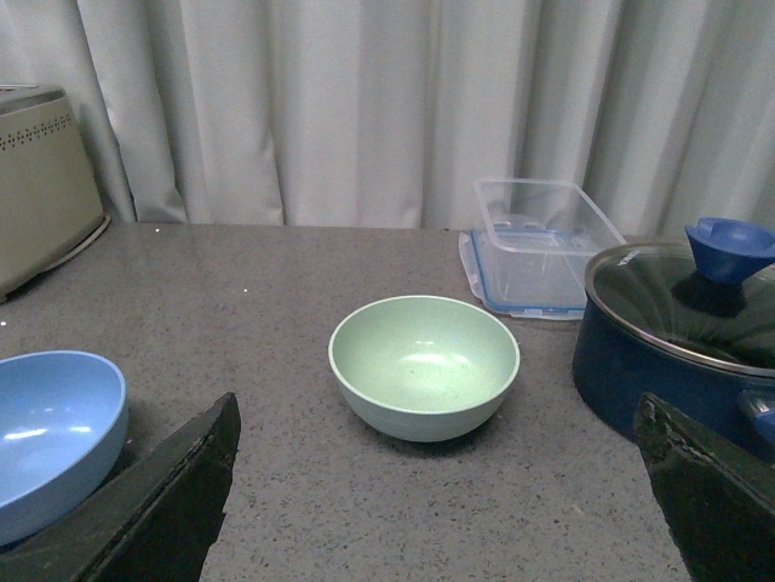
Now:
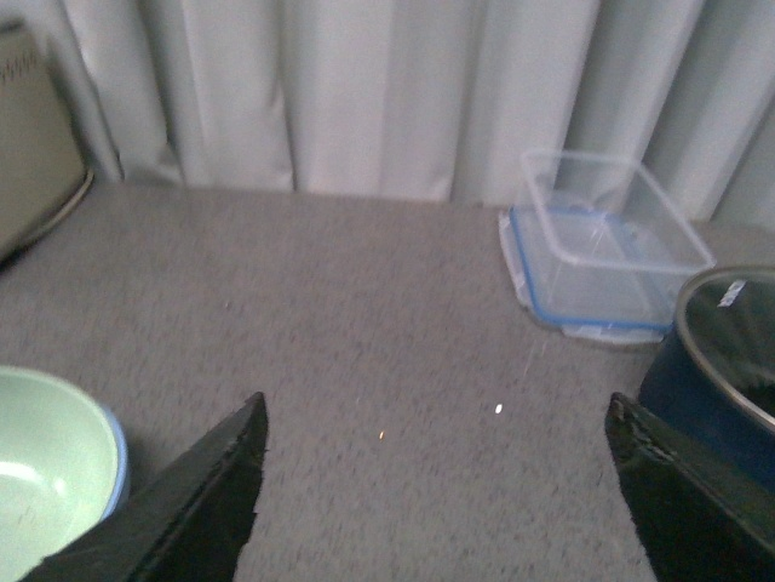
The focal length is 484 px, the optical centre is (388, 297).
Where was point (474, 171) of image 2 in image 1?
[439, 201]
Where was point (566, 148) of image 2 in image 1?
[516, 177]
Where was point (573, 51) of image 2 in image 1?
[510, 95]
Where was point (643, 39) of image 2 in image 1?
[567, 84]
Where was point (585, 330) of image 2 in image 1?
[528, 312]
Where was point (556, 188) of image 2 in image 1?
[512, 212]
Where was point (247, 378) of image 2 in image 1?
[236, 357]
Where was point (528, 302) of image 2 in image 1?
[481, 295]
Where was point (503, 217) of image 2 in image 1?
[462, 235]
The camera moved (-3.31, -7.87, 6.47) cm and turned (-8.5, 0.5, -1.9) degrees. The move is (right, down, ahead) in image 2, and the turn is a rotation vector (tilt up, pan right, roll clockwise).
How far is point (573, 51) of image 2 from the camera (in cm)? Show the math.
In image 1: (510, 95)
Lens distortion: small
Without the rotation = (510, 95) rotated by (8.5, -0.5, 1.9) degrees = (523, 10)
Parallax in x = 523 - 573 = -50 px
Pixels from centre = 523 - 388 = 135 px
Depth = (focal length × move right - pixels from centre × move ahead) / parallax = (484 × (-3.31) - 135 × 6.47) / (-50) = (-1602.04 - 873.45) / (-50) = -2475.49 / (-50) = 49.5 cm
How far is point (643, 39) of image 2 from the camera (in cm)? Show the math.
In image 1: (567, 84)
Lens distortion: small
Without the rotation = (567, 84) rotated by (8.5, -0.5, 1.9) degrees = (585, -1)
Parallax in x = 585 - 643 = -58 px
Pixels from centre = 585 - 388 = 197 px
Depth = (focal length × move right - pixels from centre × move ahead) / parallax = (484 × (-3.31) - 197 × 6.47) / (-58) = (-1602.04 - 1274.59) / (-58) = -2876.63 / (-58) = 49.6 cm
